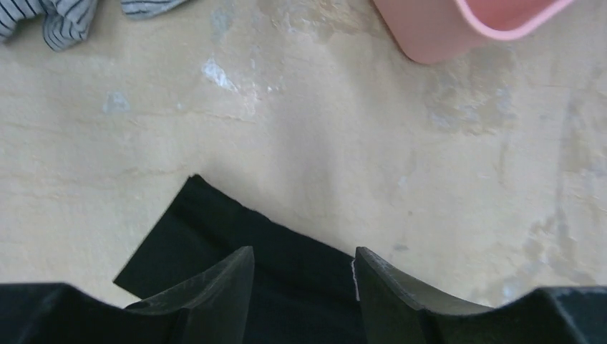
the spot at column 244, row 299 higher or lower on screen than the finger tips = Lower
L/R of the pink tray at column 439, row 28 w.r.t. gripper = Right
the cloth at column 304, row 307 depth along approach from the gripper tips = 0.7 inches
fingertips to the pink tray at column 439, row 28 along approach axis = 4.4 inches
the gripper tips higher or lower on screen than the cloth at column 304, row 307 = Higher
